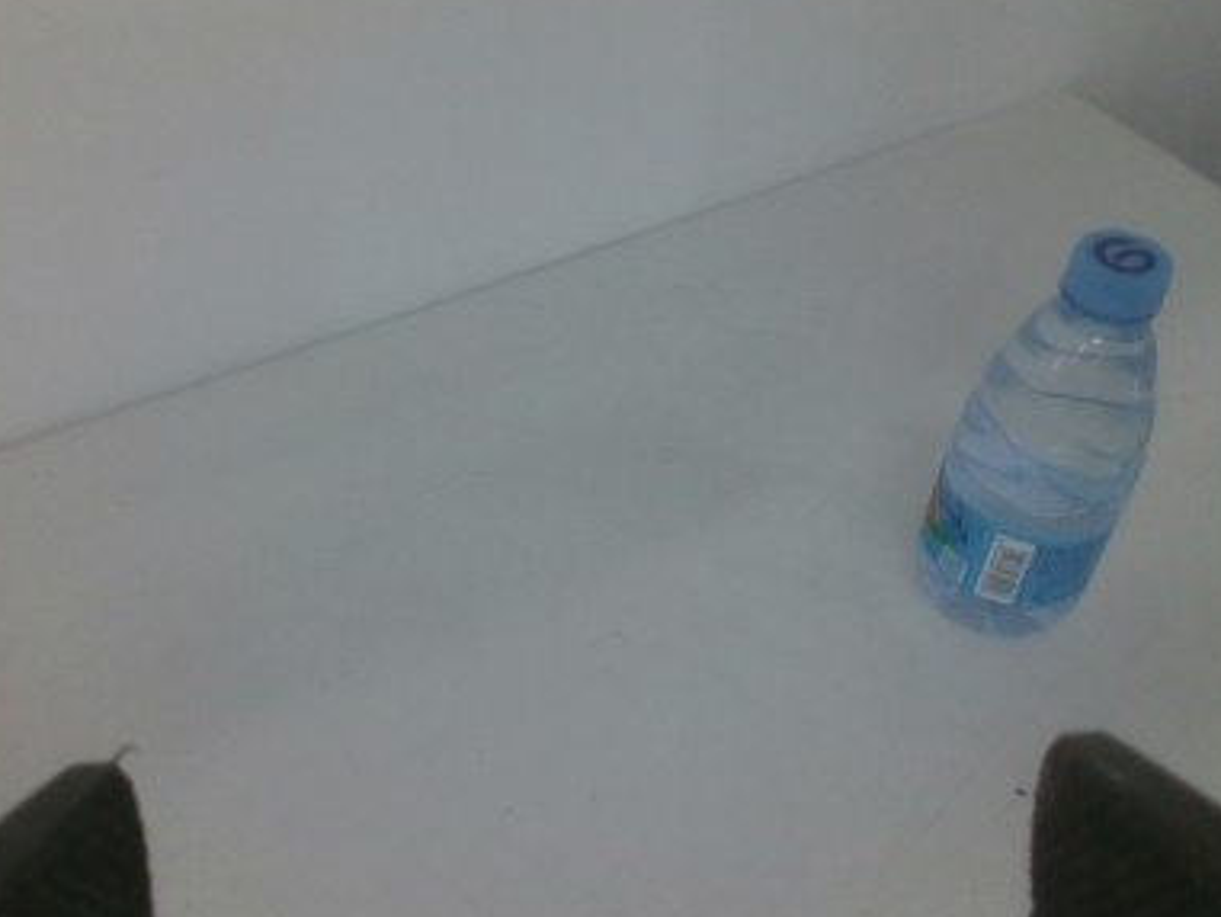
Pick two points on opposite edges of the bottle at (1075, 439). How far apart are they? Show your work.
Actual size ≈ 6.1 cm
Endpoints: (968, 397), (1138, 464)
Size in pixels = √((1138 - 968)² + (464 - 397)²) = 183 px
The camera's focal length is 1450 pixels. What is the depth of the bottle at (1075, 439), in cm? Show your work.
Depth = focal length × actual size / size in pixels = 1450 × 6.1 / 183 = 48.3 cm
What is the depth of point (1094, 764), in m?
0.11
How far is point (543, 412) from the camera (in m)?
0.64
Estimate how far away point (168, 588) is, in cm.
56.5
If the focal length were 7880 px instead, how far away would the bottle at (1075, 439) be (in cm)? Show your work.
Depth = focal length × actual size / size in pixels = 7880 × 6.1 / 183 = 262.7 cm
